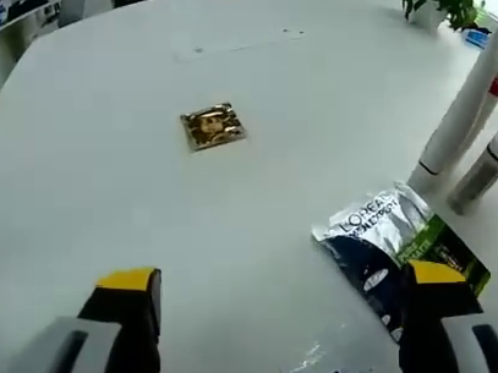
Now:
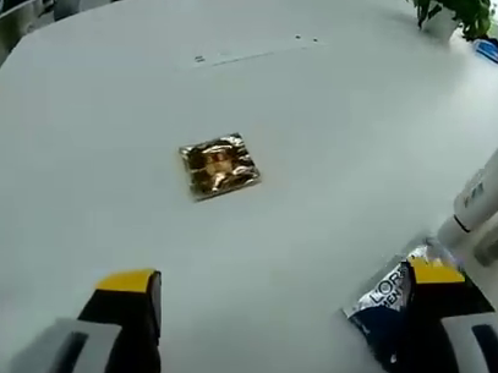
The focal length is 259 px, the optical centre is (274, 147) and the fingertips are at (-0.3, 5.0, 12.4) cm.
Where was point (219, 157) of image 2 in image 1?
[213, 120]
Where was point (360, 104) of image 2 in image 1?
[340, 82]
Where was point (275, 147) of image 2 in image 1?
[264, 118]
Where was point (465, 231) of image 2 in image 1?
[432, 174]
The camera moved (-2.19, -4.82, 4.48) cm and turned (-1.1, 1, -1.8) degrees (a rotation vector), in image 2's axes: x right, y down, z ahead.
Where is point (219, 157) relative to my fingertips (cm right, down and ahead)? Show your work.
Same point in image 1: (213, 120)
Lens distortion: small
With the camera's turn undone = (213, 120) rotated by (1.1, -1, 1.8) degrees = (209, 113)
Shift in y = 113 - 157 = -44 px
Pixels from centre = 113 - 147 = -34 px
Depth = (focal length * move down - pixels from centre * move ahead) / shift = (259 * (-4.82) - (-34) * 4.48) / (-44) = (-1248.38 - (-152.32)) / (-44) = -1096.06 / (-44) = 24.9 cm
Right of the camera = (x - centre x) * depth / focal length = (219 - 274) * 24.9 / 259 = -5.3 cm
Down from the camera = (y - centre y) * depth / focal length = (157 - 147) * 24.9 / 259 = 1.0 cm
Offset = (right, down, depth) - fingertips = (-5.3, 1.0, 24.9) - (-0.3, 5.0, 12.4) = (-5.0, -4.0, 12.5) cm
If I closed now, would that point be between the fingertips? no
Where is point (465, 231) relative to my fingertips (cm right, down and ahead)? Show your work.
Same point in image 1: (432, 174)
Lens distortion: too large to triangulate
Estimated depth: about 17.7 cm
Right of the camera: about 17.3 cm
Down from the camera: about 7.6 cm
Offset = (right, down, depth) - fingertips = (17.3, 7.6, 17.7) - (-0.3, 5.0, 12.4) = (17.6, 2.6, 5.3) cm
If I closed now, would that point be between the fingertips? no
